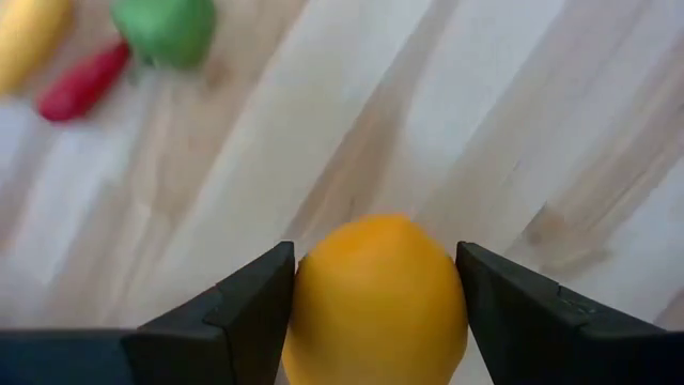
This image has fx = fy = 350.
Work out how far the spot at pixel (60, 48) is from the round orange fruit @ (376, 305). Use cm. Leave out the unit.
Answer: 17.7
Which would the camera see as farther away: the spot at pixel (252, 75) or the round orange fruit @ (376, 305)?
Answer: spot at pixel (252, 75)
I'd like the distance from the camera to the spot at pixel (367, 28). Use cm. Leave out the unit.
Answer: 14.5
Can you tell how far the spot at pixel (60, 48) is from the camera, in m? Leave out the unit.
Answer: 0.152
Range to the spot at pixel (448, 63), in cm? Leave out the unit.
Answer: 14.5
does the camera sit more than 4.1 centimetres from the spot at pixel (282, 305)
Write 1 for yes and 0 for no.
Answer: 1
